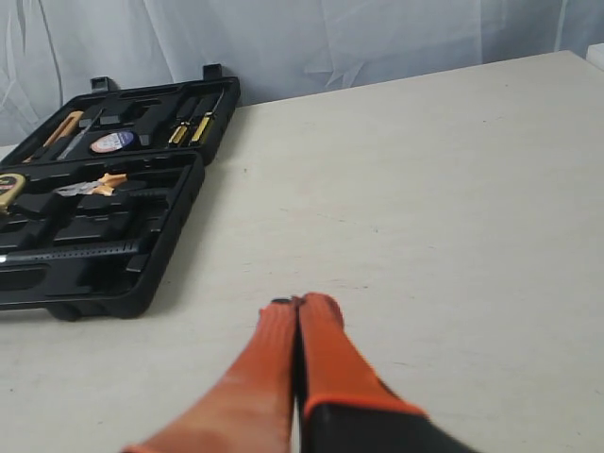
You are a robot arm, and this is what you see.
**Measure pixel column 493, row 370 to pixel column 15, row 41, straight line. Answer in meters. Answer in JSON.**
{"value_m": 0.747}

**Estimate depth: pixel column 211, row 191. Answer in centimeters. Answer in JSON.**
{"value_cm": 49.7}

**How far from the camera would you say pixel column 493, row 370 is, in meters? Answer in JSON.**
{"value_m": 0.281}

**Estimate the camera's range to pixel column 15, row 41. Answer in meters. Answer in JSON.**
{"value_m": 0.683}

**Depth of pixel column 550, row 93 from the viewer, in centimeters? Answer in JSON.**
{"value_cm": 53.7}

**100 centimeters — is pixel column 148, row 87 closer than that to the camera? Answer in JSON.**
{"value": true}

